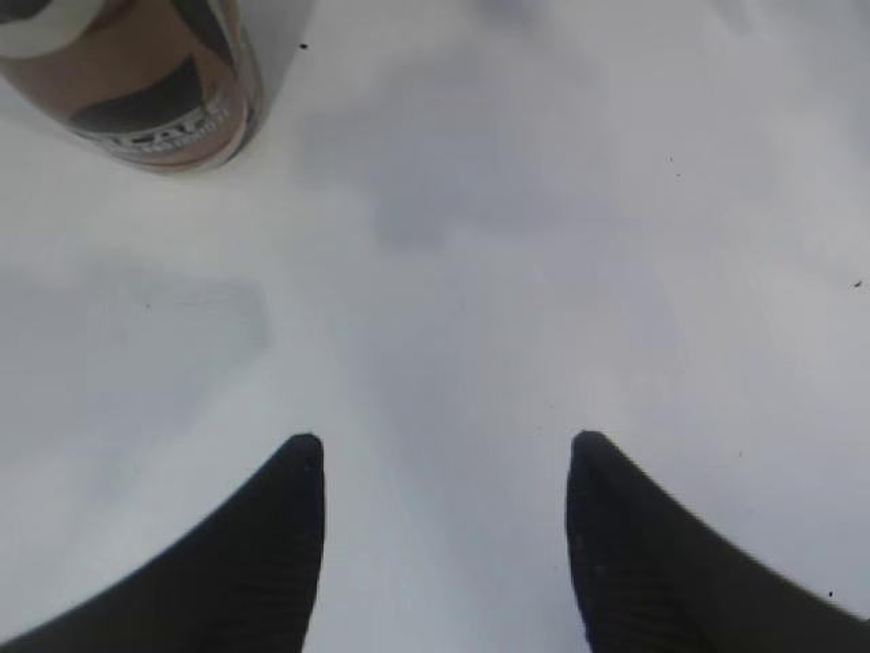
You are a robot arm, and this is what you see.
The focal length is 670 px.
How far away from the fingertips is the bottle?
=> My estimate: 0.106 m.
